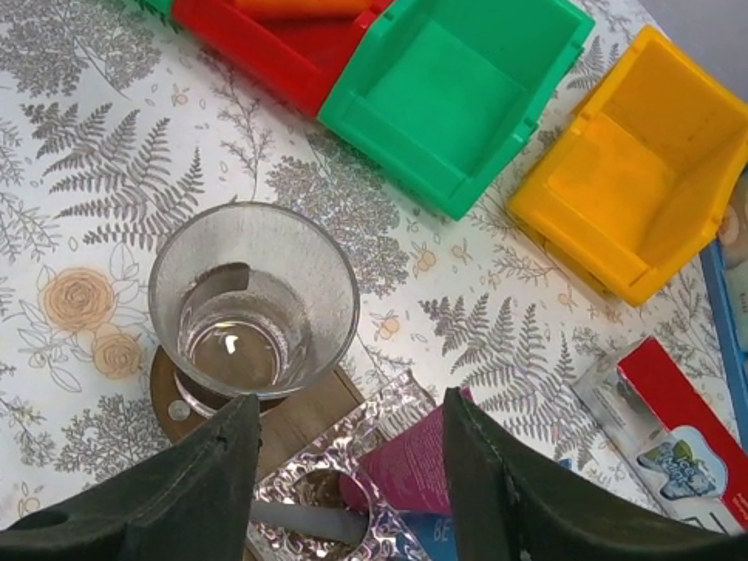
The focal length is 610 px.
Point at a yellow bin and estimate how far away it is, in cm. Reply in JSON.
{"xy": [625, 198], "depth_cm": 49.5}
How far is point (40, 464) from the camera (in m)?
0.321
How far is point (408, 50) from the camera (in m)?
0.481
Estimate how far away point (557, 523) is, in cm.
7.1
